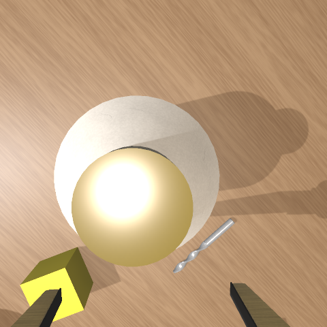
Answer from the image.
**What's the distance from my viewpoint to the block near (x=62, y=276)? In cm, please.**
Estimated at 17.0 centimeters.

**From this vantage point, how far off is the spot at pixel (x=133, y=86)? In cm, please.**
19.1 centimeters from the camera.

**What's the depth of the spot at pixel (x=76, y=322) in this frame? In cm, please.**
Roughly 20.8 centimeters from the viewpoint.

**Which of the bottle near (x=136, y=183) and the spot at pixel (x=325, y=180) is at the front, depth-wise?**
The bottle near (x=136, y=183) is in front.

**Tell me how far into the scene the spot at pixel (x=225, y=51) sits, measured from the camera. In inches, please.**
It's 7.6 inches away.

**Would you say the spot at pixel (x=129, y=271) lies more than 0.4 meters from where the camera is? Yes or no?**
no

